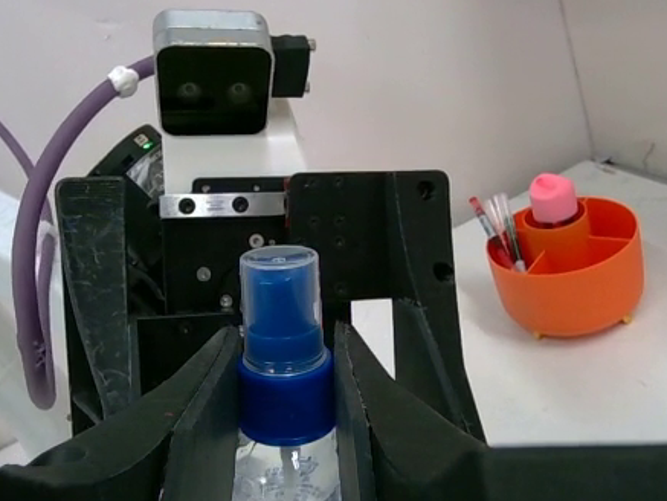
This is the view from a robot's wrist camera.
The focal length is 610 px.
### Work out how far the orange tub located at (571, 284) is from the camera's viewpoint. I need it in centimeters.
57.0 cm

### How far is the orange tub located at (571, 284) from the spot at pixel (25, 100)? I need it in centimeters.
64.2 cm

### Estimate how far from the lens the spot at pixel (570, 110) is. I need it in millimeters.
944 mm

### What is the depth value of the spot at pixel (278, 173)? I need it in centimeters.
24.2 cm

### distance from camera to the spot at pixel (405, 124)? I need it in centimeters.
86.7 cm

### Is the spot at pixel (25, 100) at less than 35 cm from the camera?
No

